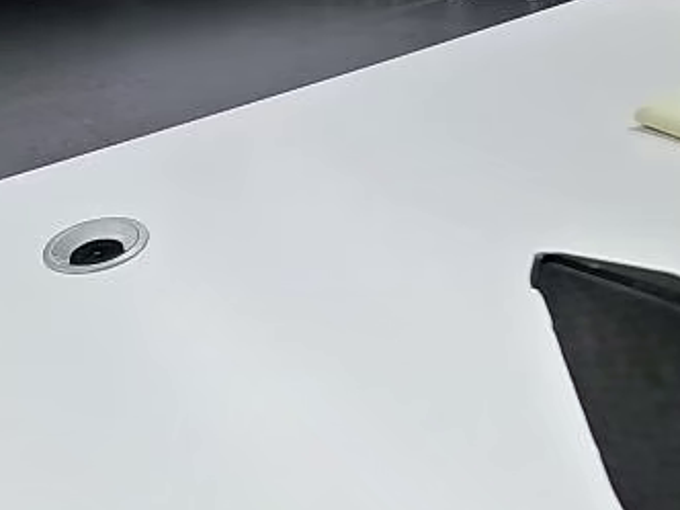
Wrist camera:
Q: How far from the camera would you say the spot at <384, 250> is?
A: 14.0 in
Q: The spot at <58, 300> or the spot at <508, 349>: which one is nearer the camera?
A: the spot at <508, 349>
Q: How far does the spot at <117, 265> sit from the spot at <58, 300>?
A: 1.6 in
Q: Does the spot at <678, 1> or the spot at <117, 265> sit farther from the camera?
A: the spot at <678, 1>
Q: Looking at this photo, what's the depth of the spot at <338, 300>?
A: 12.4 in
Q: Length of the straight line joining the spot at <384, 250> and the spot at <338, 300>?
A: 2.1 in
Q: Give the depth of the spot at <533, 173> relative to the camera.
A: 17.0 in
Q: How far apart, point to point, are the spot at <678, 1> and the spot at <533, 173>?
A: 20.6 in
